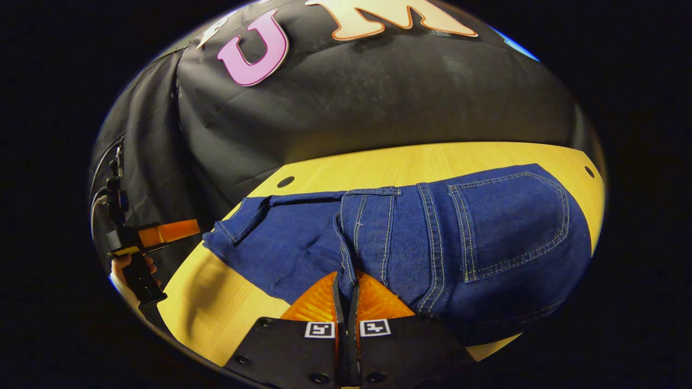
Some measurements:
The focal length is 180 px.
how much behind the surface at column 297, row 307 is the surface at column 489, row 248
a. 129 mm
b. 59 mm
c. 27 mm
d. 281 mm
c. 27 mm
Checking: how far is the cuffs near column 230, row 229 from my camera right now?
a. 256 mm
b. 502 mm
c. 130 mm
d. 986 mm
a. 256 mm
the surface at column 331, row 68 or the jeans near column 411, row 237 nearer to camera
a. the jeans near column 411, row 237
b. the surface at column 331, row 68
a. the jeans near column 411, row 237
distance from camera to the surface at column 292, row 269?
a. 319 mm
b. 169 mm
c. 602 mm
b. 169 mm
Less than 100 mm from the camera: is that where the surface at column 267, row 207 is?
a. Yes
b. No
b. No
Compute the depth of the surface at column 229, row 92 in camera coordinates.
a. 1203 mm
b. 453 mm
c. 278 mm
d. 738 mm
c. 278 mm
